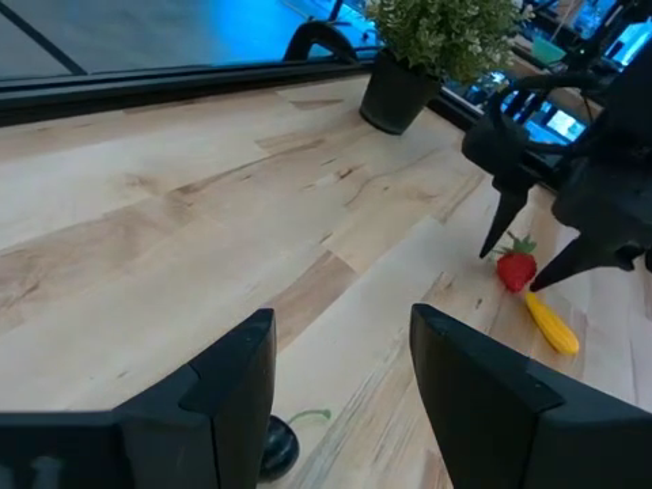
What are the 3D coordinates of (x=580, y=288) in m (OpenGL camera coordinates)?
(0.263, -0.046, -0.468)

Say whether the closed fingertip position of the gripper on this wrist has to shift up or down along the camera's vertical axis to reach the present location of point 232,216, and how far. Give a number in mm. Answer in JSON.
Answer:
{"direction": "up", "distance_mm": 40}

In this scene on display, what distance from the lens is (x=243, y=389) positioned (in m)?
0.070

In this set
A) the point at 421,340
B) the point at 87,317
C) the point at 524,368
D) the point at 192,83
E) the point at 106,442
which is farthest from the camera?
the point at 192,83

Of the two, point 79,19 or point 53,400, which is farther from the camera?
point 79,19

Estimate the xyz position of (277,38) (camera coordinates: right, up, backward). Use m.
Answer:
(-0.377, 1.588, -3.382)

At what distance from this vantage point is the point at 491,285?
1.286ft

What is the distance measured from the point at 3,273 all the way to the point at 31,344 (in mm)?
43

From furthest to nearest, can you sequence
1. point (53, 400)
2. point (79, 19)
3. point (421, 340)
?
point (79, 19)
point (53, 400)
point (421, 340)

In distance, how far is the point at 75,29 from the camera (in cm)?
214.0

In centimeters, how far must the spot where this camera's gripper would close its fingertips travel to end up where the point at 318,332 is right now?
15.8

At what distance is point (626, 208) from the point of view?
0.275 m

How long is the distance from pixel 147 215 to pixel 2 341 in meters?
0.114

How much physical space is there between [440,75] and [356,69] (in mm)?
209

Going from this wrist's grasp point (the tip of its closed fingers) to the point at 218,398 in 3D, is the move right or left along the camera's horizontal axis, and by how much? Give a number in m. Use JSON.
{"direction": "left", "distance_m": 0.019}

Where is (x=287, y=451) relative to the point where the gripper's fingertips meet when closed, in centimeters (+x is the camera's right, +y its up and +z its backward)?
(-2.0, -6.7, -7.4)

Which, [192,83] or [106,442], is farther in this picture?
[192,83]

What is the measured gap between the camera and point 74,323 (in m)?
0.199

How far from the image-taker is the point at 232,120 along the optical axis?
16.16 inches

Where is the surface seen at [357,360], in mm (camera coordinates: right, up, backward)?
(18, -69, -261)

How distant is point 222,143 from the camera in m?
0.372

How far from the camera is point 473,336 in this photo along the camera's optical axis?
8.7 centimetres

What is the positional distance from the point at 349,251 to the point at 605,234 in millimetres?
168

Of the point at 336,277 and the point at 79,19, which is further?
the point at 79,19

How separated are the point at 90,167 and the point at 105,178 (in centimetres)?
1.3

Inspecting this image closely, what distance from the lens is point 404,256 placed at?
367mm

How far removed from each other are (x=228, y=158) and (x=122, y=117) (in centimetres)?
8.7
